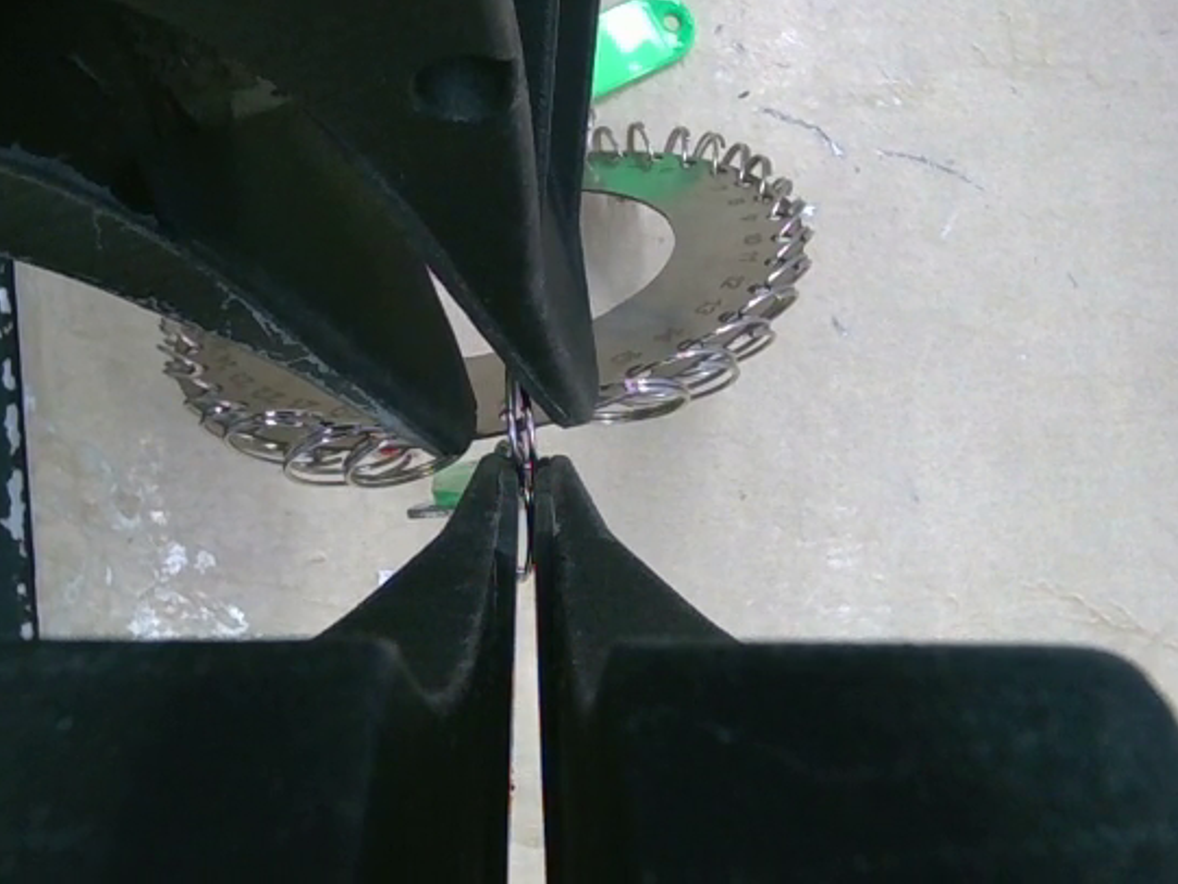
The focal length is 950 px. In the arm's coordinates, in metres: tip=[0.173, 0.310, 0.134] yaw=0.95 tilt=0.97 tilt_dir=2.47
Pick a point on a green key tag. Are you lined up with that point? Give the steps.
Green key tag: at (645, 29)
Spot straight below the gripper: (498, 461)
Gap right in the picture ≈ 0.043 m
Gap up in the picture ≈ 0.128 m
Picture right, in the arm's axes = (cos(yaw), sin(yaw)) = (cos(0.95), sin(0.95)) = (0.582, 0.813)
Picture up, in the arm's axes = (-sin(yaw), cos(yaw)) = (-0.813, 0.582)
Move = gap right · picture right + gap up · picture up = 0.043 · (0.582, 0.813) + 0.128 · (-0.813, 0.582) = (-0.079, 0.109) m
New position = tip + move = (0.173, 0.310) + (-0.079, 0.109) = (0.094, 0.419) m
Distance to move = √((-0.079)² + 0.109²) = 0.135 m
Lined up (within 0.02 m)? 0.135 ≥ 0.02, so no
